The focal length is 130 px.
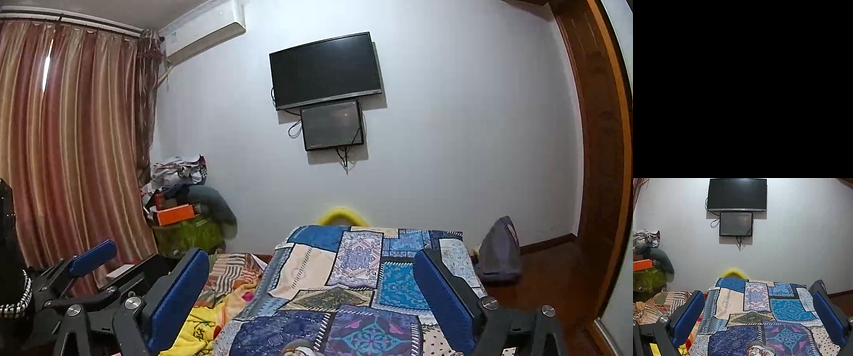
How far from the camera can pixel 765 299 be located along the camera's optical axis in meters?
0.88

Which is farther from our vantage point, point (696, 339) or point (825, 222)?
point (825, 222)

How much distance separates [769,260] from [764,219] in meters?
0.53

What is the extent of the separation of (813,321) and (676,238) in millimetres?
1796

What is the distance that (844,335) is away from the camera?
6.7cm

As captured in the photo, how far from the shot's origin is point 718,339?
45.1 cm

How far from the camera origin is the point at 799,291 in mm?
951

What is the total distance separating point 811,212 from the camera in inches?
59.88

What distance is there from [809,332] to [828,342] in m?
0.10

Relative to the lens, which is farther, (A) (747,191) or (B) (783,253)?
(B) (783,253)

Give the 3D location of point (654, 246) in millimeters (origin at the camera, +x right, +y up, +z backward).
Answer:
(-1187, 230, -1438)

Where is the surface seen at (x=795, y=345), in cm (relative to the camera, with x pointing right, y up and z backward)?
(18.6, -30.8, -41.2)

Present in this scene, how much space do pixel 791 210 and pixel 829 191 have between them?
76.5 cm

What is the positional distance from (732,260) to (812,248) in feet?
3.67

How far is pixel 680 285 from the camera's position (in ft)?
5.83

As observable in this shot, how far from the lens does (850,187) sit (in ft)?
4.53

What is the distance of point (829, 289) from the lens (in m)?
1.79

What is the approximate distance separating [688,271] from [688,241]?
15.71 inches

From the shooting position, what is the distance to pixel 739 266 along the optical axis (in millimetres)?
1708

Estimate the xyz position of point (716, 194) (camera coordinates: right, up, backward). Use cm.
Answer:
(-35.9, 89.0, -142.8)

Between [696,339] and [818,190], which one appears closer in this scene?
[696,339]
